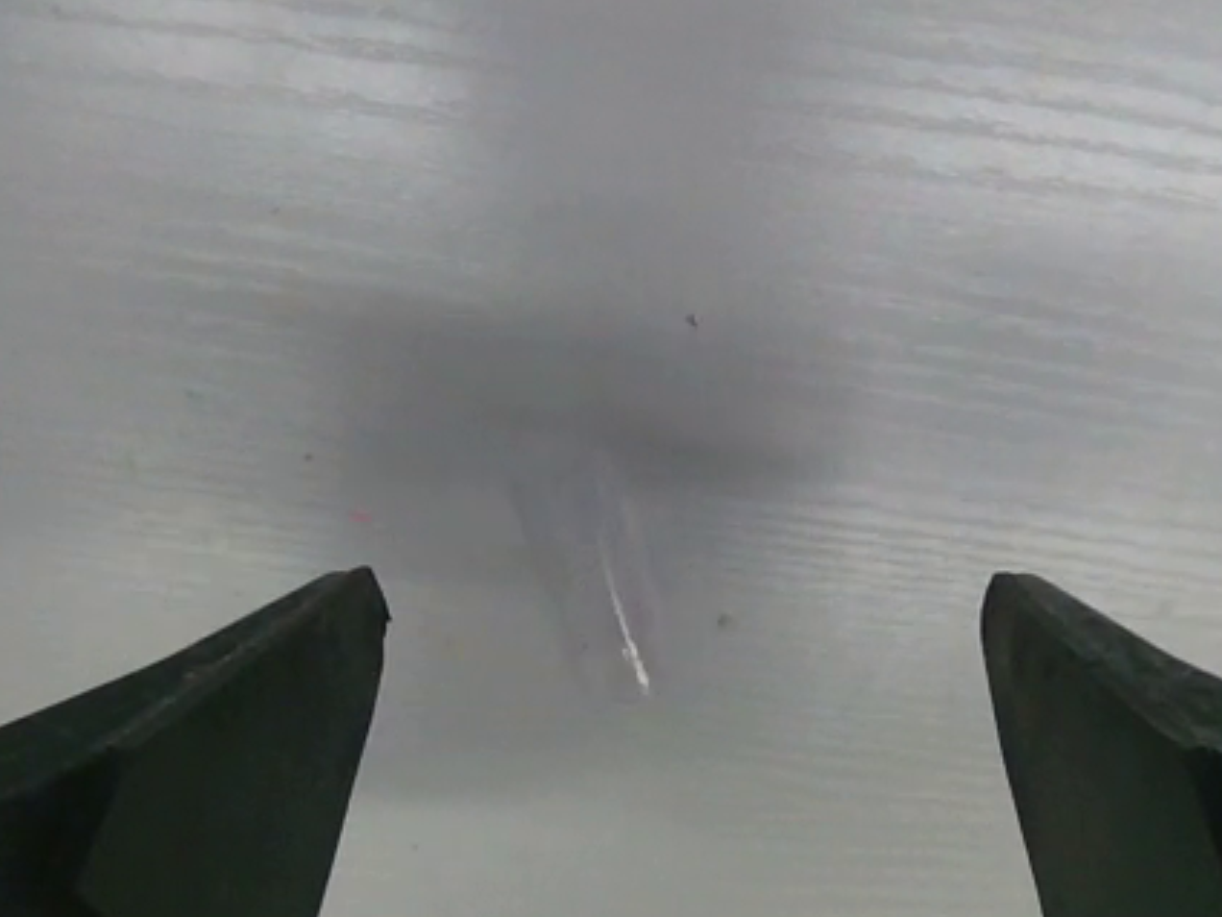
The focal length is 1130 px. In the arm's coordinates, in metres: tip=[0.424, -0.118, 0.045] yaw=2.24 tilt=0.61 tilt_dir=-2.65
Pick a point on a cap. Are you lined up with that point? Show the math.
Cap: pixel (589, 583)
Where the gripper would land if lowered straight down: (663, 509)
Offset right in the picture ≈ -0.012 m
Offset up in the picture ≈ -0.012 m
Picture right, in the arm's axes = (cos(yaw), sin(yaw)) = (cos(2.24), sin(2.24)) = (-0.620, 0.784)
Picture up, in the arm's axes = (-sin(yaw), cos(yaw)) = (-0.784, -0.620)
Move = offset right * picture right + offset up * picture up = -0.012 * (-0.620, 0.784) + (-0.012) * (-0.784, -0.620) = (0.017, -0.002) m
Goal = tip + move = (0.424, -0.118) + (0.017, -0.002) = (0.441, -0.120) m
Distance to move = sqrt(0.017^2 + (-0.002)^2) = 0.017 m
Lined up (within 0.02 m)? 0.017 < 0.02, so yes
